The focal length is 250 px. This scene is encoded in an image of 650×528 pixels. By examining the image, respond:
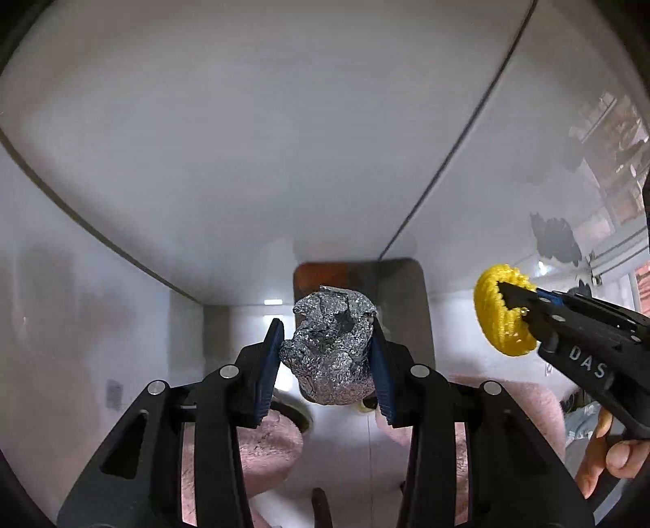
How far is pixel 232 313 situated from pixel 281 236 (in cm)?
39.7

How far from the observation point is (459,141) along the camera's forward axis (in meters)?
0.136

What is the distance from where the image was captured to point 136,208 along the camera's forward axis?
7.21 inches

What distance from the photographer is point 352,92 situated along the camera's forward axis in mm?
108

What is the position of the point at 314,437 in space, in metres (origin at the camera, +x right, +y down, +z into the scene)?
(-0.019, 0.423, 0.508)

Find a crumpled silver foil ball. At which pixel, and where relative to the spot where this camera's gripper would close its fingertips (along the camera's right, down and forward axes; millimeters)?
(331, 349), offset (4, -5, -44)

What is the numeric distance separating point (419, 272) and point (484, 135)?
220 mm

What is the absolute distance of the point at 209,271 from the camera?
0.357m

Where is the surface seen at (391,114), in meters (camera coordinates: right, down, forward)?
(0.040, -0.088, 0.121)

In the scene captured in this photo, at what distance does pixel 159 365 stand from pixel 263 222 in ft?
1.142

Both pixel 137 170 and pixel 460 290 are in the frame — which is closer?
pixel 137 170

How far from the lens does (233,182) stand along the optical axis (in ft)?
0.575

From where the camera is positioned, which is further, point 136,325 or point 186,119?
point 136,325

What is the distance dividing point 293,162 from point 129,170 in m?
0.129

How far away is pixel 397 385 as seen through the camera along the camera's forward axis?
0.063 meters

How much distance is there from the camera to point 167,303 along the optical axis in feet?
1.310

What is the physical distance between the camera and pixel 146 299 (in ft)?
1.099

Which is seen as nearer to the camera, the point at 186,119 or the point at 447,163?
the point at 186,119
